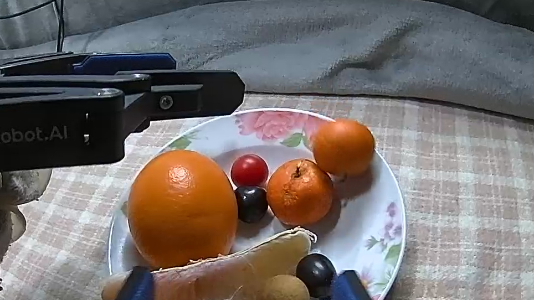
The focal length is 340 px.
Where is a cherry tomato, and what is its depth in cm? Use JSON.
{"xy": [250, 170], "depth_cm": 22.5}
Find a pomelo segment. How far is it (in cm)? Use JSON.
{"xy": [227, 288], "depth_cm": 16.5}
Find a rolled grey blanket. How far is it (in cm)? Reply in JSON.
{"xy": [348, 47], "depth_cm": 26.3}
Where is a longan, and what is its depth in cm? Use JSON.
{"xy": [283, 298], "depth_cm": 15.0}
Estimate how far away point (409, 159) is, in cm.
22.9
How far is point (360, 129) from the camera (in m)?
0.186
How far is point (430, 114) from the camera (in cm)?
25.1
